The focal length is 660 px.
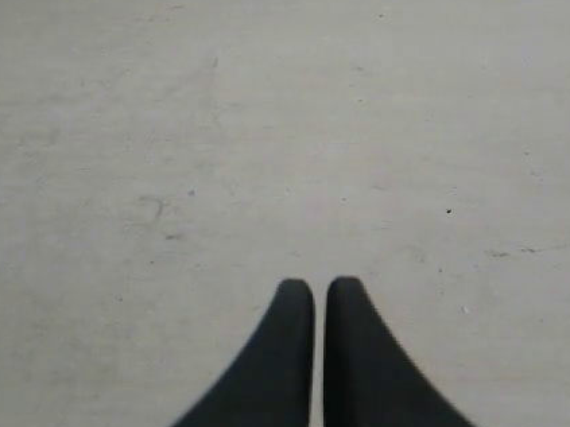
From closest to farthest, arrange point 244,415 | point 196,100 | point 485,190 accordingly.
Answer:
point 244,415 → point 485,190 → point 196,100

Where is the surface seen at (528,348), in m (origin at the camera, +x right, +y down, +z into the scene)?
(0.104, 0.057, 0.287)

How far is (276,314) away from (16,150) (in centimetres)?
37.6

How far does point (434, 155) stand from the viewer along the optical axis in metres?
0.386

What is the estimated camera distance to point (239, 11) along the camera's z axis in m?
0.548

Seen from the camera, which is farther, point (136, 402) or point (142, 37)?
point (142, 37)

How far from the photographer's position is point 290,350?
9.2cm

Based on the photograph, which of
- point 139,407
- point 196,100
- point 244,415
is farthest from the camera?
point 196,100

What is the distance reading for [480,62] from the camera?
454 mm

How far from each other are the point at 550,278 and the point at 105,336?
208mm

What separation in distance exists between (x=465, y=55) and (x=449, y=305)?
22.6cm

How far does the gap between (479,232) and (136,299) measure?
17.3cm

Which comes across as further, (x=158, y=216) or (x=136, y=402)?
(x=158, y=216)

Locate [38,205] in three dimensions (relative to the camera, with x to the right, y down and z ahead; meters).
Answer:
(-0.140, -0.005, 0.392)

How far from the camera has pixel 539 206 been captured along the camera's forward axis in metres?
0.346

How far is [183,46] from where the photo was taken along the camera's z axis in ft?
1.682

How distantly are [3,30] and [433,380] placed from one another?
46.4cm

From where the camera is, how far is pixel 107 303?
333 mm

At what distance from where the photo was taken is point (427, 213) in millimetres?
352

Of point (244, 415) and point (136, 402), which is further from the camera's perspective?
point (136, 402)

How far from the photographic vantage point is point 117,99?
46.6 centimetres

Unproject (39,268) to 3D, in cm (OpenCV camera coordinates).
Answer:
(-12.5, 2.7, 35.6)
